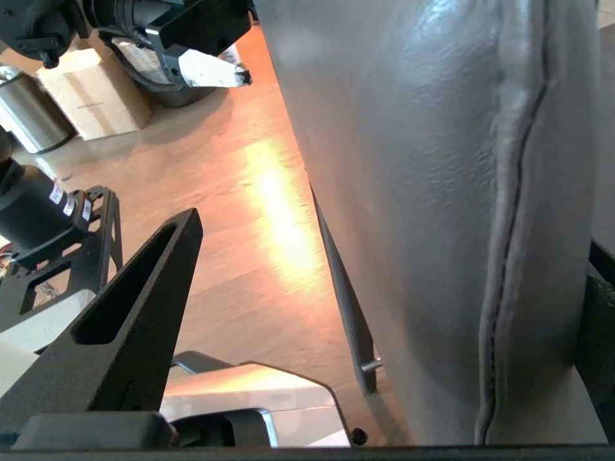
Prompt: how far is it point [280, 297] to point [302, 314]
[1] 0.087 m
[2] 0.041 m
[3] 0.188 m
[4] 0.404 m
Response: 1

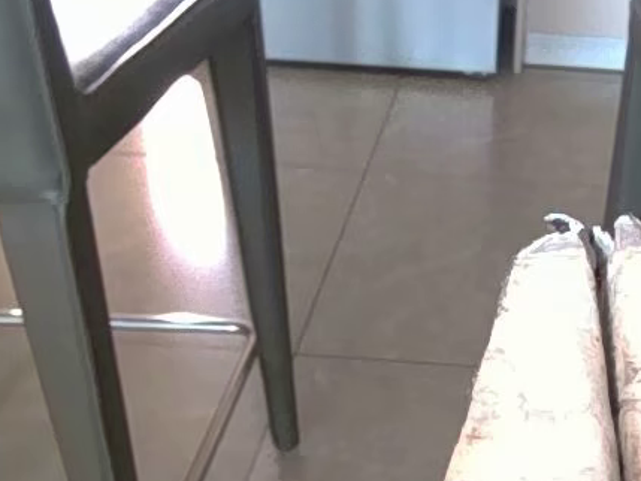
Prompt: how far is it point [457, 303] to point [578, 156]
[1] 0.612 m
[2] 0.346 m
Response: 1

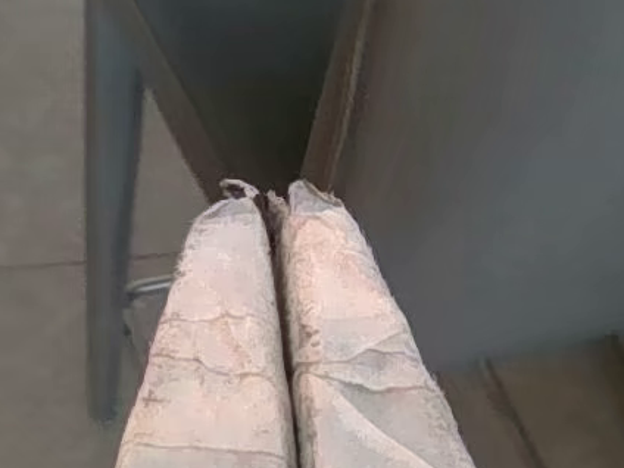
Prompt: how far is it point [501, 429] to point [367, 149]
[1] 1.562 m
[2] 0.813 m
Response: 2

